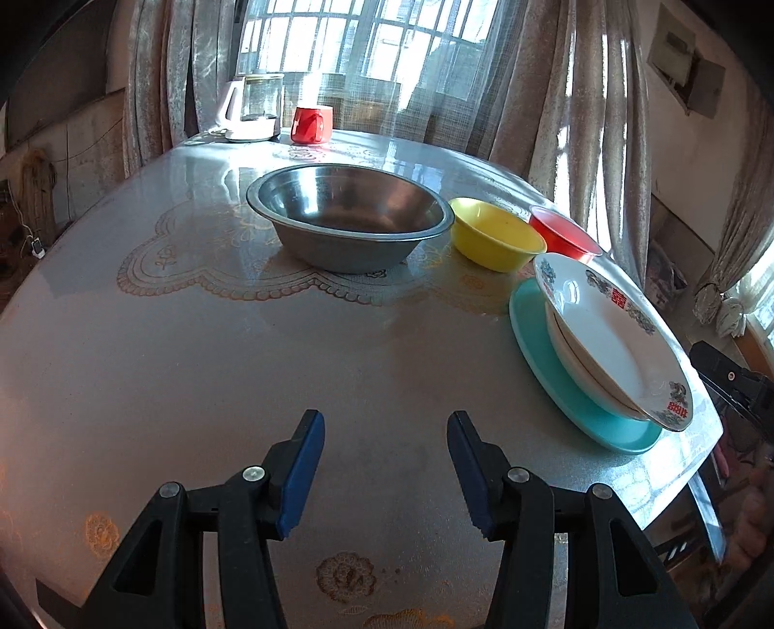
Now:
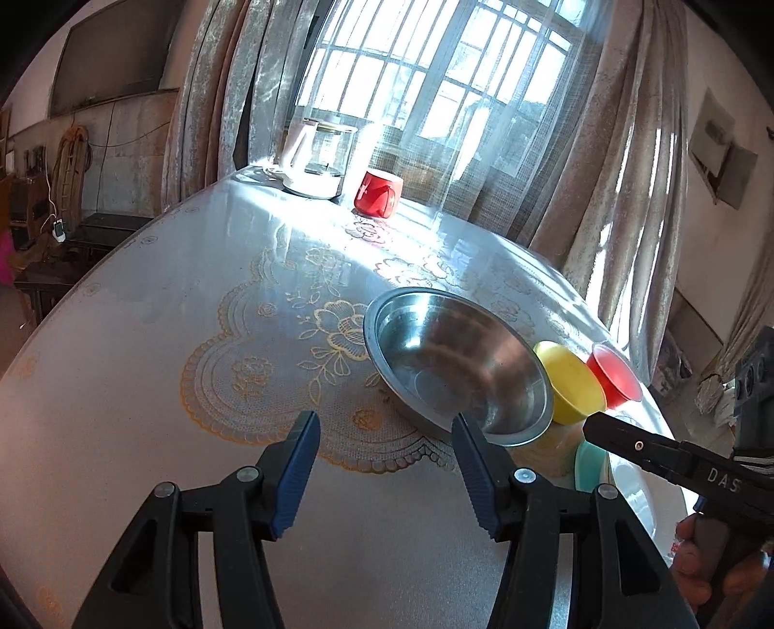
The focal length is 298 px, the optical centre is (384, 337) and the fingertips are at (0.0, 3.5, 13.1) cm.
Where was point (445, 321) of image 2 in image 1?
[336, 187]
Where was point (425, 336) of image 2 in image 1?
[321, 202]
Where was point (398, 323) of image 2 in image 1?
[292, 196]
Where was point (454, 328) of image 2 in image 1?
[347, 190]
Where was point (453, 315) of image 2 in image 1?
[342, 180]
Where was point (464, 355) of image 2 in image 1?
[360, 210]
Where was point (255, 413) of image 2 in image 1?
[168, 274]
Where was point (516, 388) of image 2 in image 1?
[415, 218]
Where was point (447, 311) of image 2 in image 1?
[336, 178]
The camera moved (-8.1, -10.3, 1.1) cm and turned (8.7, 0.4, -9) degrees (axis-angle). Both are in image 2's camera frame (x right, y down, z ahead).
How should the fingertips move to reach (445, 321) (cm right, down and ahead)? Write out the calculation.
In image 1: (336, 187)
Lens distortion: too large to triangulate
Depth ≈ 28.9 cm
Right of the camera = (x − centre x) × depth ÷ focal length = (445 − 384) × 28.9 ÷ 298 = 5.9 cm
Down from the camera = (y − centre y) × depth ÷ focal length = (321 − 337) × 28.9 ÷ 298 = -1.6 cm
Offset = (right, down, depth) − fingertips = (5.9, -1.6, 28.9) − (0.0, 3.5, 13.1) = (5.9, -5.1, 15.8) cm
If I closed now, would that point be between the fingertips? no
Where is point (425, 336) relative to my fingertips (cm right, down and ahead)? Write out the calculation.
In image 1: (321, 202)
Lens distortion: too large to triangulate
Depth ≈ 28.6 cm
Right of the camera = (x − centre x) × depth ÷ focal length = (425 − 384) × 28.6 ÷ 298 = 3.9 cm
Down from the camera = (y − centre y) × depth ÷ focal length = (336 − 337) × 28.6 ÷ 298 = -0.1 cm
Offset = (right, down, depth) − fingertips = (3.9, -0.1, 28.6) − (0.0, 3.5, 13.1) = (3.9, -3.6, 15.5) cm
If I closed now, would that point be between the fingertips? no
